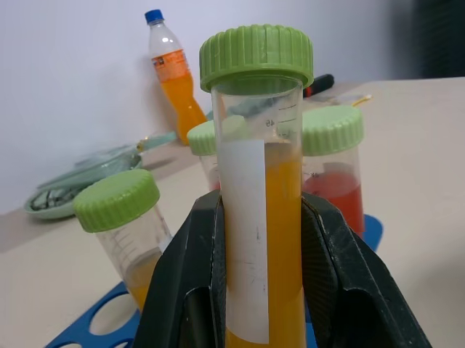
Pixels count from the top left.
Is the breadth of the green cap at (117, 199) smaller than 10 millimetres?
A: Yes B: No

B

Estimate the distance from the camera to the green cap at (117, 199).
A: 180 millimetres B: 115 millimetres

B

